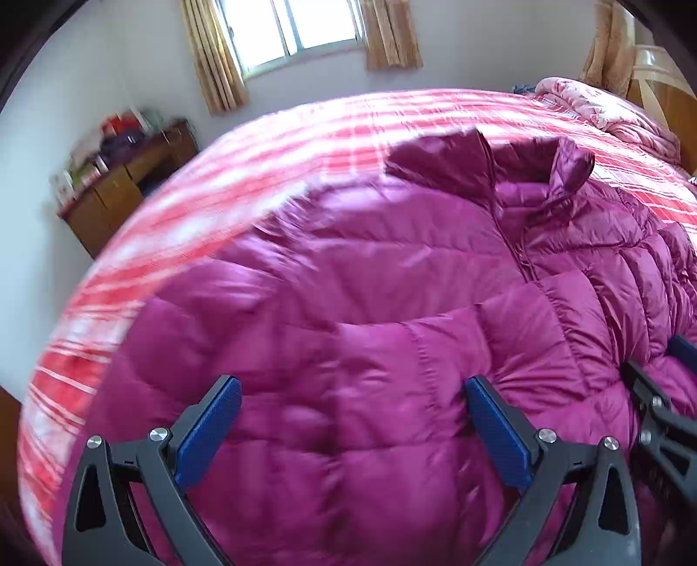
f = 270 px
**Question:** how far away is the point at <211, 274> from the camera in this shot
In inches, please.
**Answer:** 5.7 inches

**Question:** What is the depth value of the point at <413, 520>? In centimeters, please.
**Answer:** 7.0 centimeters

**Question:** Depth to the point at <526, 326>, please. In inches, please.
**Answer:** 4.7 inches

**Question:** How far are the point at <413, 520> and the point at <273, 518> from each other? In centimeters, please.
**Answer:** 5.1 centimeters

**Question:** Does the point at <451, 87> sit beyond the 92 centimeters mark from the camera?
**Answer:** Yes

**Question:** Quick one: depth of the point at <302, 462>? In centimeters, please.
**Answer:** 8.8 centimeters

